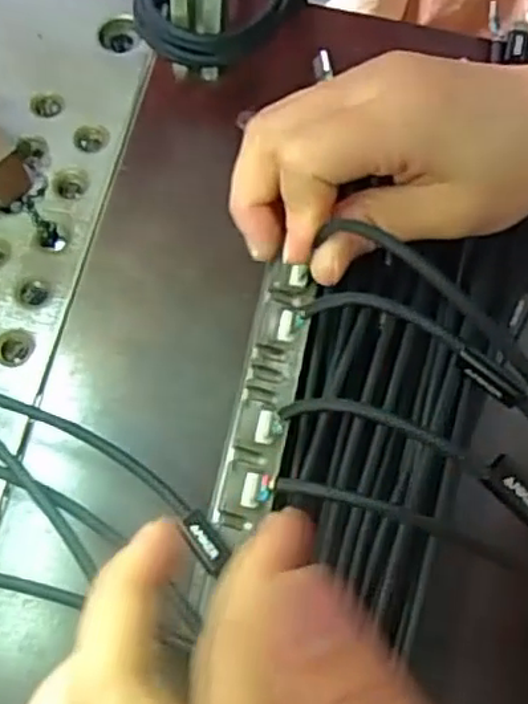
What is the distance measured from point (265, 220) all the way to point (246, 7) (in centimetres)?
13.6

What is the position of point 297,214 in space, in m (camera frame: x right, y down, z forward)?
(0.011, -0.045, 0.258)

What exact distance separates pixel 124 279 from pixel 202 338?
0.041 meters

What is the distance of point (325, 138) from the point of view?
0.242 m

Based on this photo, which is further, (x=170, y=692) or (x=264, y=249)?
(x=264, y=249)

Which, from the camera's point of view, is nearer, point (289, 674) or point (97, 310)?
point (289, 674)

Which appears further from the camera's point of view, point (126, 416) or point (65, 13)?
point (65, 13)

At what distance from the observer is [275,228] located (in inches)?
10.97

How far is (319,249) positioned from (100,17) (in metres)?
0.166

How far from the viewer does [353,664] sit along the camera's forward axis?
0.145 m

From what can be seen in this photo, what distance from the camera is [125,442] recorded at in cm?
27.5

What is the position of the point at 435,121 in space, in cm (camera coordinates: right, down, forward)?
(5.3, -7.2, 24.9)

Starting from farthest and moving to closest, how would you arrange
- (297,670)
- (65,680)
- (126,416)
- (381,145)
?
(126,416) > (381,145) > (65,680) > (297,670)

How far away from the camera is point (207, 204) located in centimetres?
31.2

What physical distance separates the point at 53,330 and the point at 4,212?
0.182 feet

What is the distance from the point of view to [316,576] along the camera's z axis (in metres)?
0.152

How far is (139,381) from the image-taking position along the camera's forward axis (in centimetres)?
28.6

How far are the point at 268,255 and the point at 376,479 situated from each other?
0.087 metres

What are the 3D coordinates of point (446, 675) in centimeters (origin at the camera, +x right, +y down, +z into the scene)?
(7.2, 13.0, 32.1)

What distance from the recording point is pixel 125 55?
0.343 meters

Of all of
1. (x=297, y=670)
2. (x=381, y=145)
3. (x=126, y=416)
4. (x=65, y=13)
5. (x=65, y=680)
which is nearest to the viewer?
(x=297, y=670)

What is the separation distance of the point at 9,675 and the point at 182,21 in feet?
0.830

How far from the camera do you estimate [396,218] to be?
0.883 feet
